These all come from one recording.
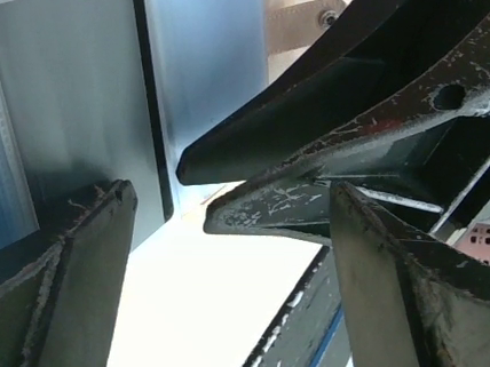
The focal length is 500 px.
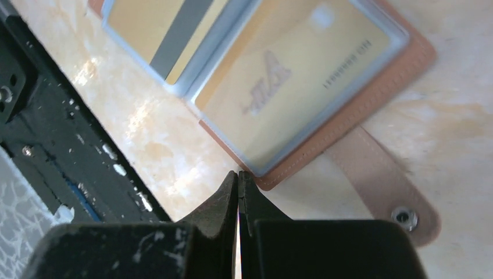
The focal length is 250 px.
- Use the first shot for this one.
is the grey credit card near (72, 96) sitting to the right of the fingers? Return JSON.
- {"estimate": false}
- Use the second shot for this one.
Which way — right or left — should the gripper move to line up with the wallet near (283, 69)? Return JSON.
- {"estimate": "right"}
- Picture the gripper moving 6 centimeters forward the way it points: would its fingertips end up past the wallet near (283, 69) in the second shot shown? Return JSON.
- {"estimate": true}
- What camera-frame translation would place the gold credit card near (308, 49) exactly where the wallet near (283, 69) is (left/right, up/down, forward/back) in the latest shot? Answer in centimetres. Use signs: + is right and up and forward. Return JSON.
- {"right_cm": -1.1, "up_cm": -0.7, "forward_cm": 0.7}
